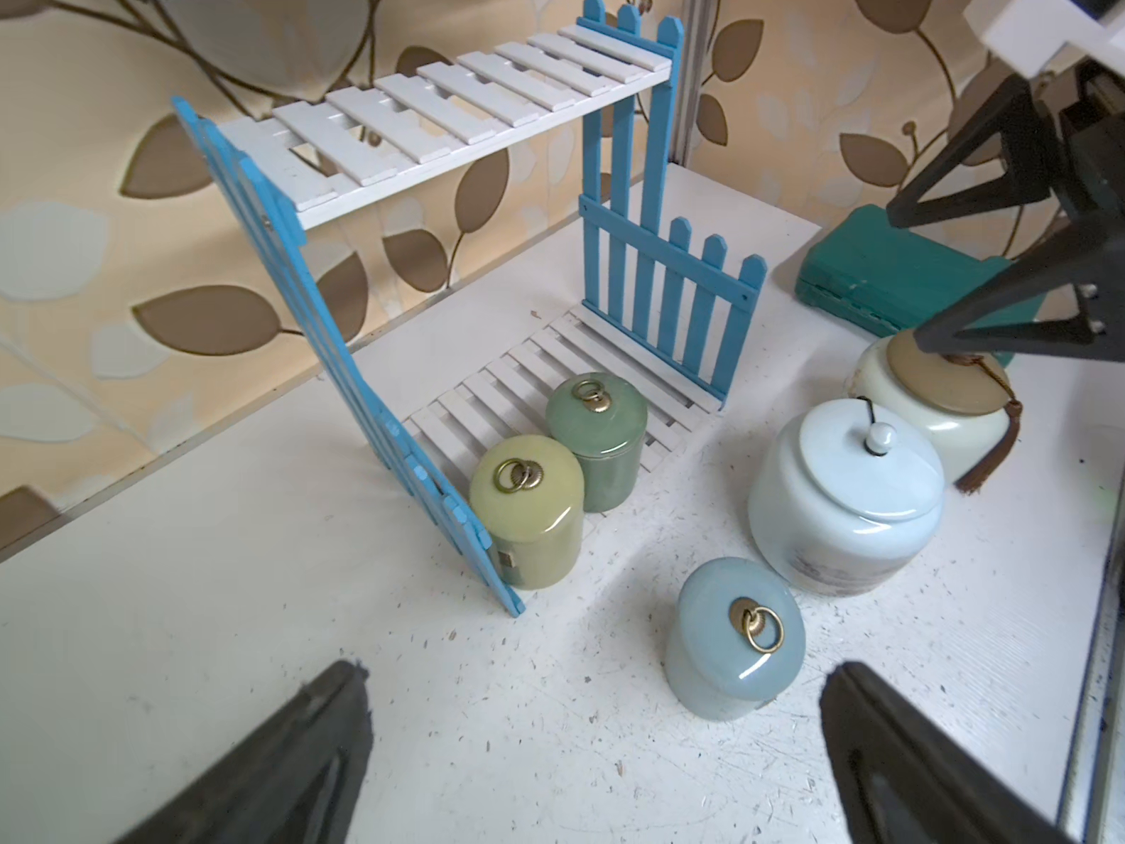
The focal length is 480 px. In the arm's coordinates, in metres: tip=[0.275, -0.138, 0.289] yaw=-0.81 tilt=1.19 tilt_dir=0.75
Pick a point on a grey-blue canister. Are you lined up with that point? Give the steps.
Grey-blue canister: pixel (735, 641)
Spot straight below the gripper: (598, 808)
Gap right in the image ≈ 0.082 m
Gap up in the image ≈ 0.067 m
Image right, in the arm's axes = (cos(yaw), sin(yaw)) = (cos(-0.81), sin(-0.81)) = (0.689, -0.724)
Image up, in the arm's axes = (-sin(yaw), cos(yaw)) = (0.724, 0.689)
Move = gap right × image right + gap up × image up = 0.082 × (0.689, -0.724) + 0.067 × (0.724, 0.689) = (0.105, -0.013) m
Goal = tip + move = (0.275, -0.138) + (0.105, -0.013) = (0.380, -0.151) m
Distance to move = √(0.105² + (-0.013)²) = 0.106 m
Lined up (within 0.02 m)? 0.106 ≥ 0.02, so no
